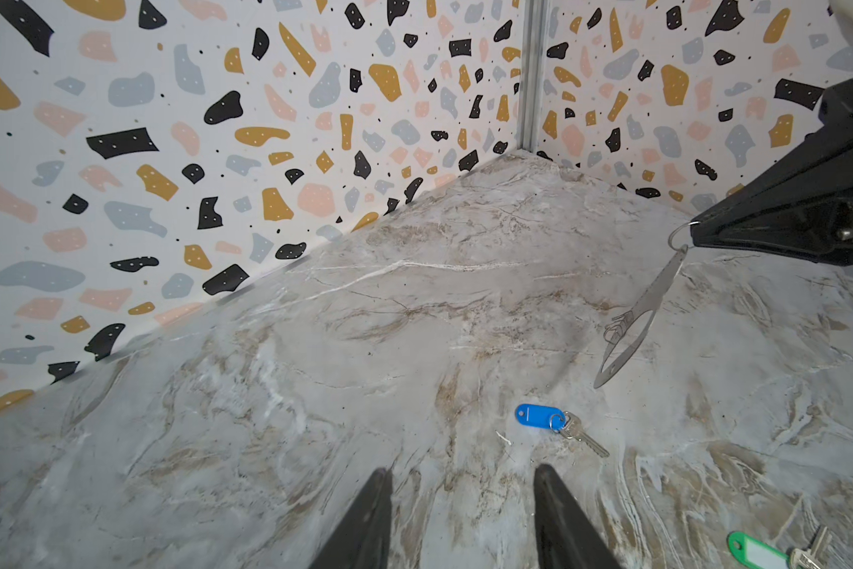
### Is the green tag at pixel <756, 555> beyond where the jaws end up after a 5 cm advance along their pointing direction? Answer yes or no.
Yes.

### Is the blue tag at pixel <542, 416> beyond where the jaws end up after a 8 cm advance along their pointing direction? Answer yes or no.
Yes.

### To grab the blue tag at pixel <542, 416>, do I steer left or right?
right

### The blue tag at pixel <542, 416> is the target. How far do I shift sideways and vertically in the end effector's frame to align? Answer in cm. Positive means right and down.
(8.7, 16.8)

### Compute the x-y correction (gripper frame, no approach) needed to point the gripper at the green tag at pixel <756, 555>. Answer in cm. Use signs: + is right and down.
(23.5, 20.0)

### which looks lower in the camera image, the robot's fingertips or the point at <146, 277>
The robot's fingertips.

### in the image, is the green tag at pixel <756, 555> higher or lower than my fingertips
Lower.

